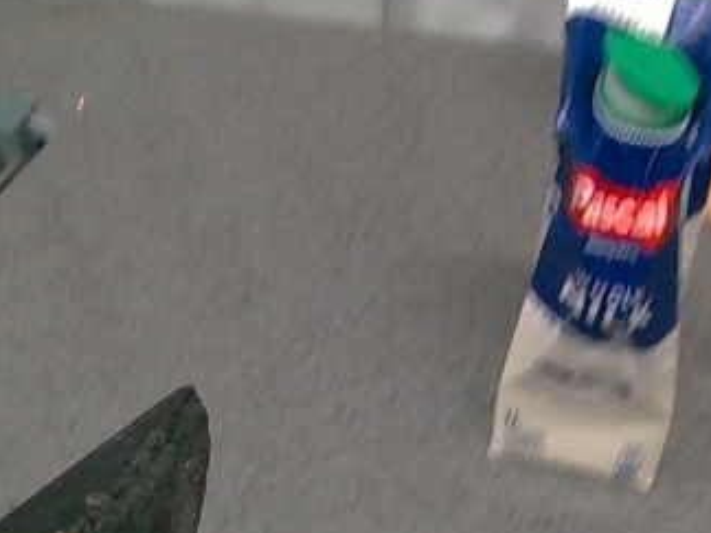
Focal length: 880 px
How wide does the hand have to open to take the green cap seen at (x=650, y=86)? (in cm)
Answer:
Roughly 2.9 centimetres.
What distance is the green cap seen at (x=650, y=86) from the camera at? (in cm)
Answer:
Around 26.9 centimetres.
